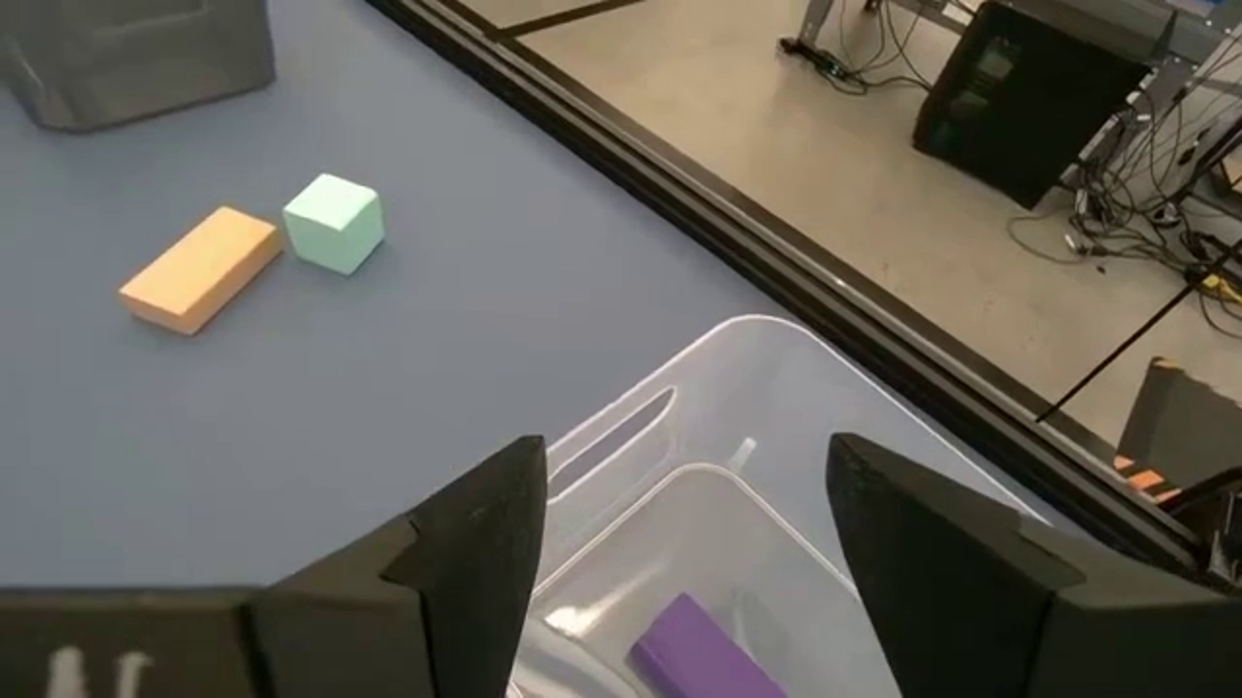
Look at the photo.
Query: Using a camera-centered coordinate system with x right, y down, z forward, where is the salmon-orange bar, in mm?
Result: (-179, -25, 253)
